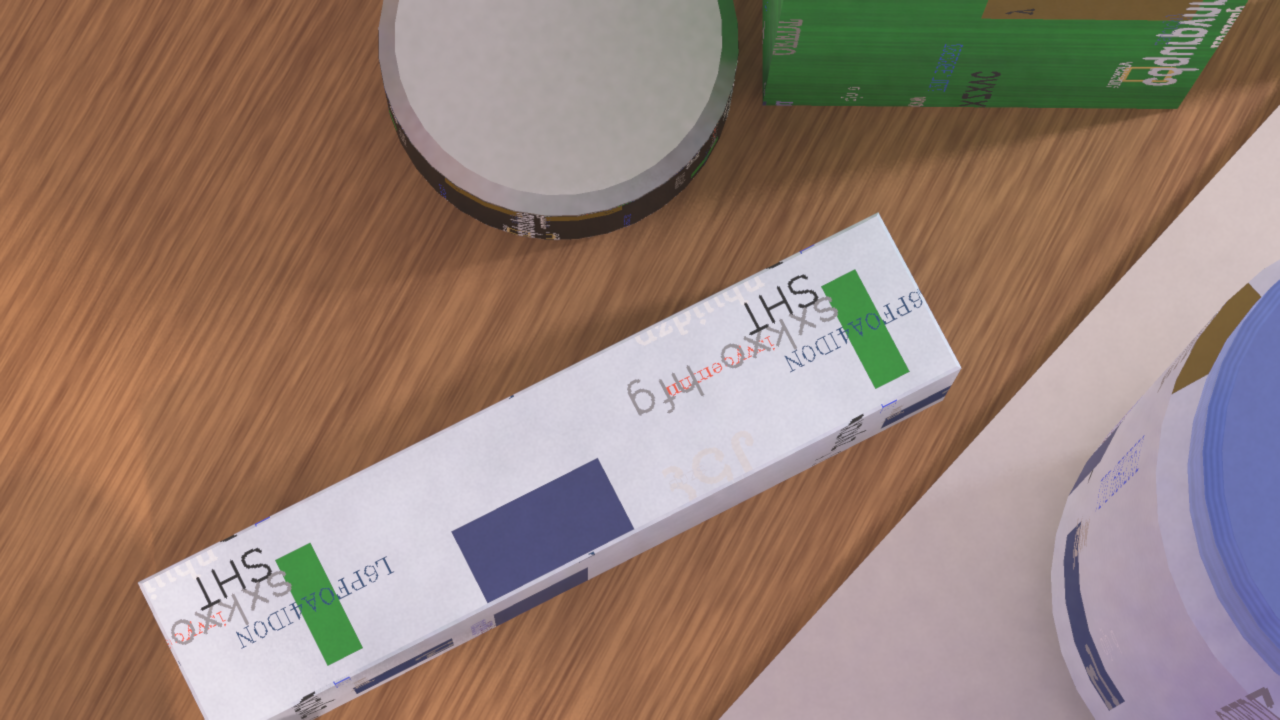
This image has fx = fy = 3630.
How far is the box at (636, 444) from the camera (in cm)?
82.2
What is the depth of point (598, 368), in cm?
82.8
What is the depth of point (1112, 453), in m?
0.51
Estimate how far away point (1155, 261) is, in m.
0.57
